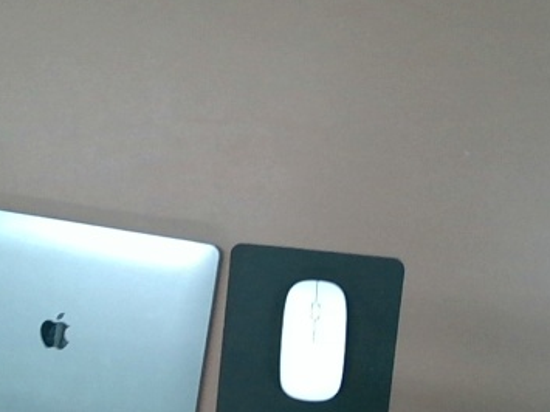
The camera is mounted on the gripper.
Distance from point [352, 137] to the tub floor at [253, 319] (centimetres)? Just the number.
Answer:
Not in this picture.
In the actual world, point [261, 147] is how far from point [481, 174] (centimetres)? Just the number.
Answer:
20.5
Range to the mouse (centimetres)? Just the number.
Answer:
54.6
